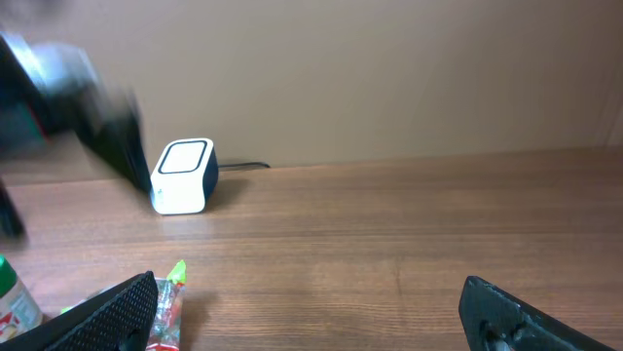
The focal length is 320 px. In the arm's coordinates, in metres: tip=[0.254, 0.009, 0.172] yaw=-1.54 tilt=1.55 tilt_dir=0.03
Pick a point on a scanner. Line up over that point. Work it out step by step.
Scanner: pixel (183, 175)
Going straight down, the gripper lands: below the picture
Offset right in the picture ≈ -0.211 m
Offset up in the picture ≈ 0.372 m
Picture right, in the arm's axes = (cos(yaw), sin(yaw)) = (cos(-1.54), sin(-1.54)) = (0.031, -1.000)
Picture up, in the arm's axes = (-sin(yaw), cos(yaw)) = (1.000, 0.031)
Move = offset right × picture right + offset up × picture up = -0.211 × (0.031, -1.000) + 0.372 × (1.000, 0.031) = (0.365, 0.223) m
New position = tip + move = (0.254, 0.009) + (0.365, 0.223) = (0.619, 0.232) m
Length of the move = √(0.365² + 0.223²) = 0.428 m
Already lined up (within 0.02 m)? 0.428 ≥ 0.02, so no
